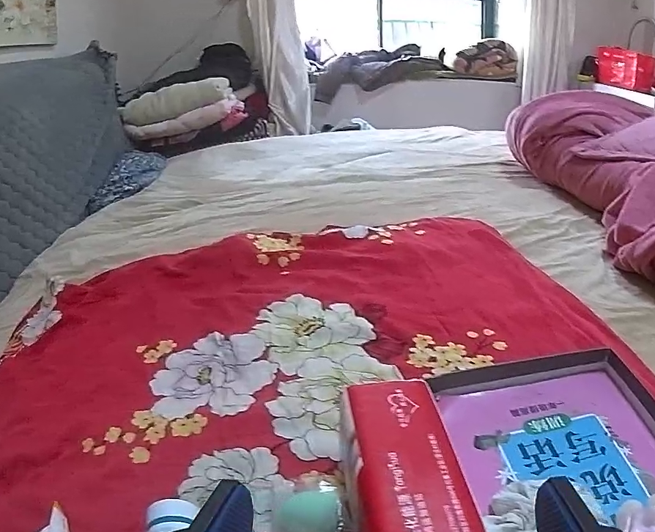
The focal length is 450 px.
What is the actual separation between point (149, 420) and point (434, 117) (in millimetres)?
2912

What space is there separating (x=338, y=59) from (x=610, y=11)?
2045 millimetres

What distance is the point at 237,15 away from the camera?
98.68 inches

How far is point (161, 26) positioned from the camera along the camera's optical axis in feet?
7.83

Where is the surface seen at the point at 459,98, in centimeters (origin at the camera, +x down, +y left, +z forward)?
(-119.8, -85.7, 289.1)

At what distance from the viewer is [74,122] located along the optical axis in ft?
4.49

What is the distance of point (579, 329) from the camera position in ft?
1.66

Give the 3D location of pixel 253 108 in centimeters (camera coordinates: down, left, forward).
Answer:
(-83.7, 40.5, 226.3)

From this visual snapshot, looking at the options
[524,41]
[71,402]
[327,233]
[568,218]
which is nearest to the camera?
[71,402]

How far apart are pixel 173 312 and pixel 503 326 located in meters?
0.47

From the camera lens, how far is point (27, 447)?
416 mm

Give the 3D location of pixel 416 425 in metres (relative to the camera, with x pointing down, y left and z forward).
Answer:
(0.112, -0.062, 0.300)

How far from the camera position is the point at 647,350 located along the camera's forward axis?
461 mm

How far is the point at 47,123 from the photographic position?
3.935ft

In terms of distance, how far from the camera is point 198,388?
0.49 metres

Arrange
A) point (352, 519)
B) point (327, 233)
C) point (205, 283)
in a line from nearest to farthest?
point (352, 519) < point (205, 283) < point (327, 233)

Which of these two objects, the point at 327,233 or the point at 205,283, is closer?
the point at 205,283

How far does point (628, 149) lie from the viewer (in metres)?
0.81

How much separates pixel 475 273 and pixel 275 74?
2177 mm

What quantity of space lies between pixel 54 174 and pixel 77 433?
3.528ft

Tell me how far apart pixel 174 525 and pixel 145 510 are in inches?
2.86

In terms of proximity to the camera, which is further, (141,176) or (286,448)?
(141,176)
